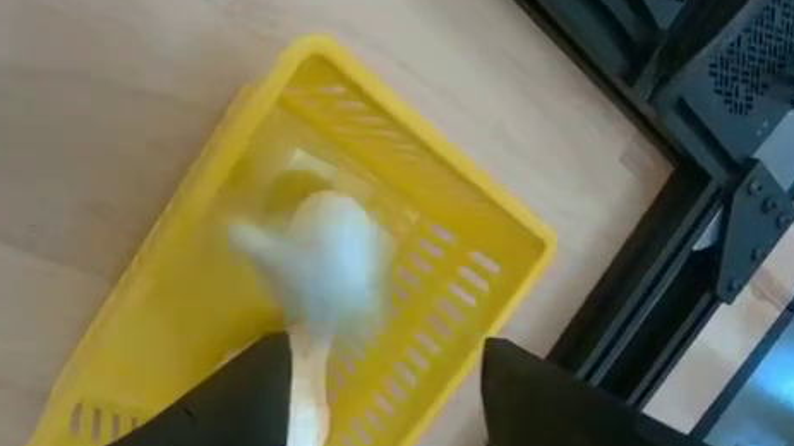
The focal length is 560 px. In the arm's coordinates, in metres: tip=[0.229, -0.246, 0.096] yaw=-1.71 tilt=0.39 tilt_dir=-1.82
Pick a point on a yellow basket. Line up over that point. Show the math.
Yellow basket: pixel (316, 129)
Where the gripper would land: (262, 209)
Error right in the picture: about 0.018 m
Error up in the picture: about 0.027 m
Picture right, in the arm's axes = (cos(yaw), sin(yaw)) = (cos(-1.71), sin(-1.71)) = (-0.139, -0.990)
Picture up, in the arm's axes = (-sin(yaw), cos(yaw)) = (0.990, -0.139)
Move = error right * picture right + error up * picture up = 0.018 * (-0.139, -0.990) + 0.027 * (0.990, -0.139) = (0.024, -0.022) m
Target = tip + move = (0.229, -0.246) + (0.024, -0.022) = (0.253, -0.268) m
Distance to move = sqrt(0.024^2 + (-0.022)^2) = 0.033 m
Lined up to begin with (within 0.02 m)? 0.033 >= 0.02, so no
